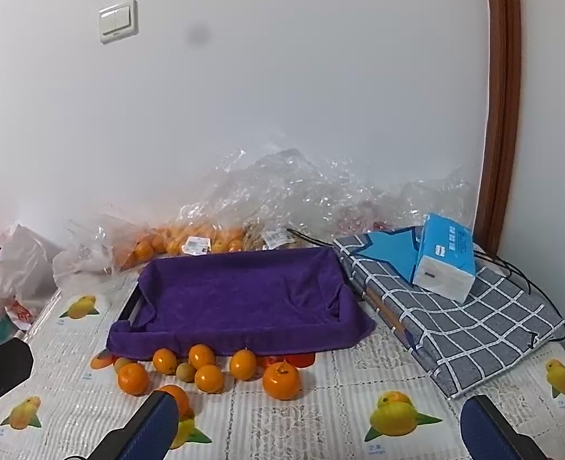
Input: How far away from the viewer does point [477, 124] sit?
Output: 0.648 m
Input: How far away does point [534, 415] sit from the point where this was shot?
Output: 0.260 m
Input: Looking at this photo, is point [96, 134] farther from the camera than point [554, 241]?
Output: yes
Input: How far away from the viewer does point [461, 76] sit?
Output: 0.610 m
